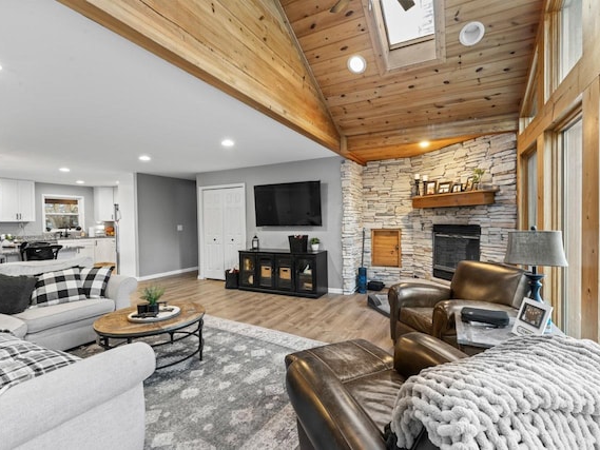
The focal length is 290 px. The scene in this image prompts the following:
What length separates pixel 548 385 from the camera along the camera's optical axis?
62cm

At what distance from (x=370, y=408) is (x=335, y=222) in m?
3.73

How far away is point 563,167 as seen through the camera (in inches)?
89.2

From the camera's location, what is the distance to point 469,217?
3952 millimetres

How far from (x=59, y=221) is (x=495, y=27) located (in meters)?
10.0

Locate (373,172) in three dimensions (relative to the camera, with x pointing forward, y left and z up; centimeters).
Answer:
(522, -134, 96)

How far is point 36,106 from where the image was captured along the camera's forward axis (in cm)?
264

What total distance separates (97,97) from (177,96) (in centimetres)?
66

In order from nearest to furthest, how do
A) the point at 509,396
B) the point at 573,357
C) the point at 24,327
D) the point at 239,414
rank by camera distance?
the point at 509,396
the point at 573,357
the point at 239,414
the point at 24,327

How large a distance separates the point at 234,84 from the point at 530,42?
285 cm

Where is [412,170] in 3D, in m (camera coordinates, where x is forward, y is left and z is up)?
(4.90, -1.93, 0.94)

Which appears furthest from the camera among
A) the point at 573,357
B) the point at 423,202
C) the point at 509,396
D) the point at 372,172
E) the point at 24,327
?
the point at 372,172

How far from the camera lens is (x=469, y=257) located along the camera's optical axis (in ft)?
13.2

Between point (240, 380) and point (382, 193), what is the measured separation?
393 centimetres

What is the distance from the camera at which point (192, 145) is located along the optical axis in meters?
4.07

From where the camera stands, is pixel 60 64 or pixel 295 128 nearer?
pixel 60 64

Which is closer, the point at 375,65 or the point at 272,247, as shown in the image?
the point at 375,65

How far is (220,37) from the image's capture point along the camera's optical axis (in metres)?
2.15

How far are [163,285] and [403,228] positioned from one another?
15.1 feet

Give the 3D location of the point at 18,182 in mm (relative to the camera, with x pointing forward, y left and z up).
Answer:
(6820, 6500, 979)

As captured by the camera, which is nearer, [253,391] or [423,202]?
[253,391]

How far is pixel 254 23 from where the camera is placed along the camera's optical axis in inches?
101

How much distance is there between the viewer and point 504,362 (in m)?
0.73
